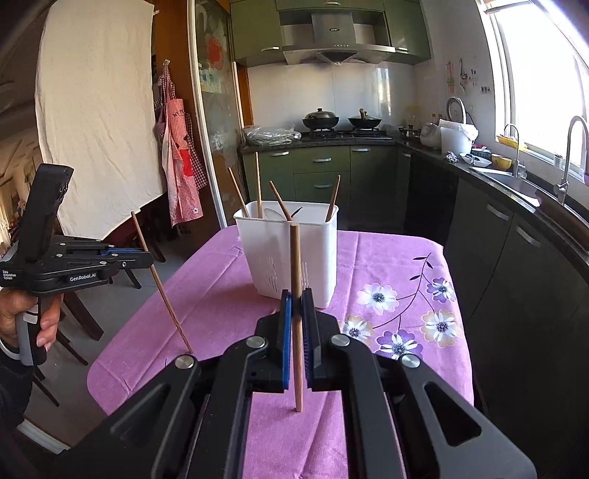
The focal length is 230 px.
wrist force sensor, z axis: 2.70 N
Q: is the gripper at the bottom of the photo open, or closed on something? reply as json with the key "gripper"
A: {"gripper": "closed"}
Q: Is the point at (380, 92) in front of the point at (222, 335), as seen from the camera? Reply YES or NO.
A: NO
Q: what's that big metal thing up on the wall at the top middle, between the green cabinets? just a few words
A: a range hood
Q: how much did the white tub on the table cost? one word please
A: unknown
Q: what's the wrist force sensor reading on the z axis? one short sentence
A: the wrist force sensor reads 2.70 N on the z axis.
